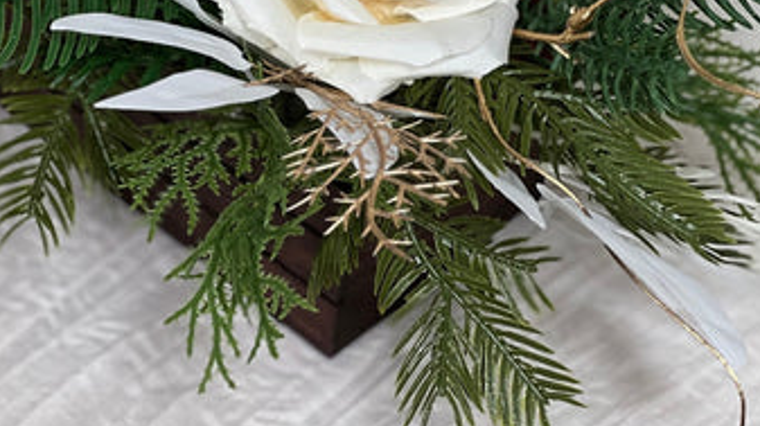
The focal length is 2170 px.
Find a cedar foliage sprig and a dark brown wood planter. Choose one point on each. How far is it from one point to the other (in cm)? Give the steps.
Cedar foliage sprig: pixel (244, 260), depth ≈ 59.2 cm
Dark brown wood planter: pixel (292, 260), depth ≈ 65.6 cm
Offset across the image ≈ 1.6 cm
Depth offset = 65.6 - 59.2 = 6.4 cm
Total distance = sqrt(offset across the image^2 + depth offset^2) = sqrt(1.6^2 + 6.4^2) = 6.6 cm
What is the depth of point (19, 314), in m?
0.680
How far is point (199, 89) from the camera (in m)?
0.602
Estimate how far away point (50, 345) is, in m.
0.670
